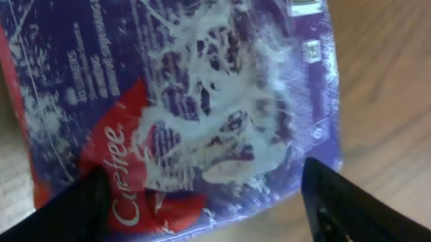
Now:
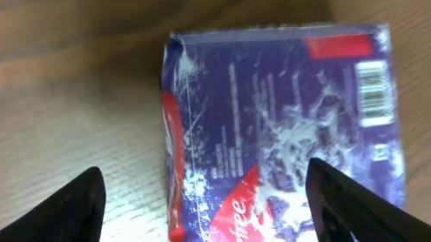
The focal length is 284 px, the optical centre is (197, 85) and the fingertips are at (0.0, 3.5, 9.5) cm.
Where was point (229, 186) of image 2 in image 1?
[98, 111]
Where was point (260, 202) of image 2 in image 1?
[146, 128]
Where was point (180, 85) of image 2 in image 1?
out of view
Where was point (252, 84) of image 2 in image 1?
out of view
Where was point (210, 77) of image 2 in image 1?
out of view
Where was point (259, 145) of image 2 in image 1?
[141, 49]
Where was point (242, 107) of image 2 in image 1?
out of view
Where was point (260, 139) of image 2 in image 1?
[142, 39]
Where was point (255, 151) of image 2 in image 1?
[136, 59]
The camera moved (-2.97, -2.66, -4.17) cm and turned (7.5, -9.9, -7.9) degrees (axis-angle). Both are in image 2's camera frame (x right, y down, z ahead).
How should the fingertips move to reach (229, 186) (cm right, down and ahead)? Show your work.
Match in image 1: (98, 111)
Lens distortion: small
With the camera's turn undone = (98, 111) rotated by (-7.5, 9.9, 7.9) degrees = (144, 137)
Disparity in x = 144 - 229 = -85 px
Pixels from centre = 144 - 197 = -53 px
Depth = (focal length * move right - pixels from centre * move ahead) / disparity = (284 * (-2.97) - (-53) * (-4.17)) / (-85) = (-843.48 - 221.01) / (-85) = -1064.49 / (-85) = 12.5 cm
Right of the camera = (x - centre x) * depth / focal length = (229 - 197) * 12.5 / 284 = 1.4 cm
Down from the camera = (y - centre y) * depth / focal length = (186 - 85) * 12.5 / 284 = 4.4 cm
From the fingertips = (right, down, depth) - fingertips = (1.4, 4.4, 12.5) - (0.0, 3.5, 9.5) = (1.4, 0.9, 3.0) cm
Is that point where the fingertips would close? no
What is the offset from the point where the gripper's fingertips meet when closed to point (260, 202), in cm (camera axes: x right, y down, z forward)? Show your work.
Match in image 1: (146, 128)
Lens distortion: small
With the camera's turn undone = (146, 128) rotated by (-7.5, 9.9, 7.9) degrees = (187, 162)
Disparity in x = 187 - 260 = -73 px
Pixels from centre = 187 - 197 = -10 px
Depth = (focal length * move right - pixels from centre * move ahead) / disparity = (284 * (-2.97) - (-10) * (-4.17)) / (-73) = (-843.48 - 41.7) / (-73) = -885.18 / (-73) = 12.1 cm
Right of the camera = (x - centre x) * depth / focal length = (260 - 197) * 12.1 / 284 = 2.7 cm
Down from the camera = (y - centre y) * depth / focal length = (202 - 85) * 12.1 / 284 = 5.0 cm
From the fingertips = (right, down, depth) - fingertips = (2.7, 5.0, 12.1) - (0.0, 3.5, 9.5) = (2.7, 1.5, 2.6) cm
Is that point where the fingertips would close? no
